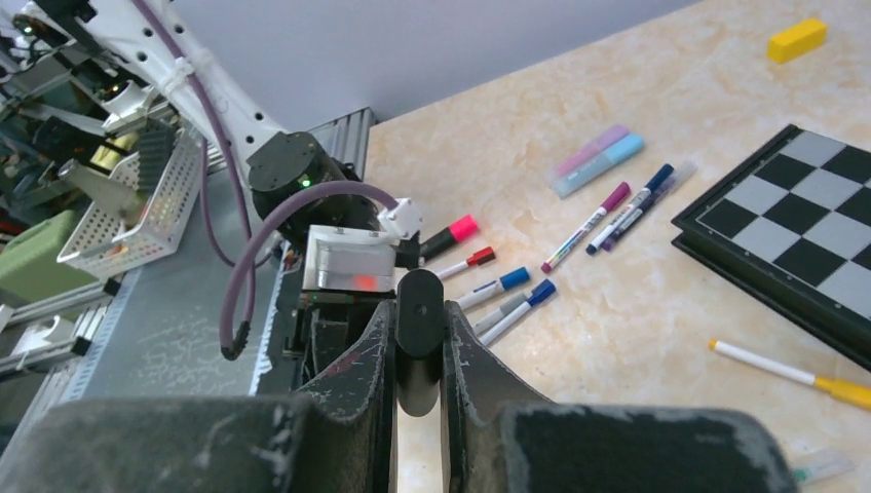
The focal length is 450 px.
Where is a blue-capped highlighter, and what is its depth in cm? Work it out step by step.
Location: (627, 148)
Opposite edges: (556, 192), (642, 138)
Apparent size = √((642 - 556)² + (192 - 138)²) = 102 px
Real size ≈ 11.8 cm
Depth = focal length × real size / apparent size = 450 × 11.8 / 102 = 52.1 cm
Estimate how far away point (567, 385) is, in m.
0.413
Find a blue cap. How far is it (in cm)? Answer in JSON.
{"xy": [516, 277], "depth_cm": 48.8}
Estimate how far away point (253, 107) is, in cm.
37.2
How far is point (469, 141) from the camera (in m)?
0.677
